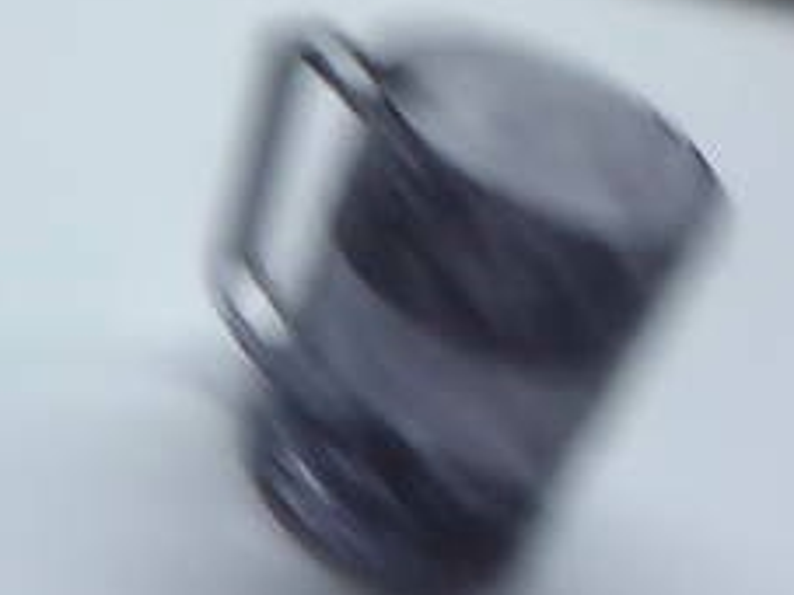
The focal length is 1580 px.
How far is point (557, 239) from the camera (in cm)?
29.3
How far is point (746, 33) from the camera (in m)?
0.72
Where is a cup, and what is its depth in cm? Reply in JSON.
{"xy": [515, 222], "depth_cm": 29.3}
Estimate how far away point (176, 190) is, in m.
0.45
